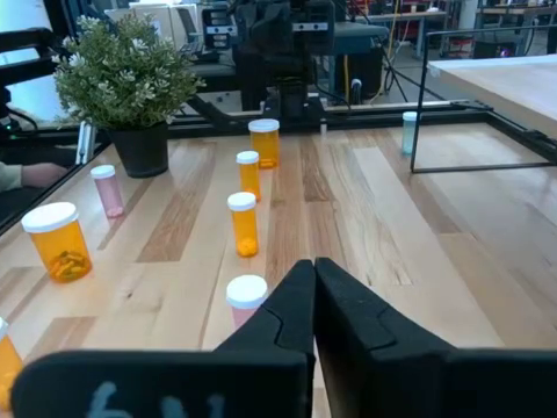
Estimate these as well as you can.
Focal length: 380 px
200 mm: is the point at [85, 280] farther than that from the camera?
Yep.
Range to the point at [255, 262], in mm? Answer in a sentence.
The point at [255, 262] is at a depth of 369 mm.
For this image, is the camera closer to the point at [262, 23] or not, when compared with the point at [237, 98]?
Yep.
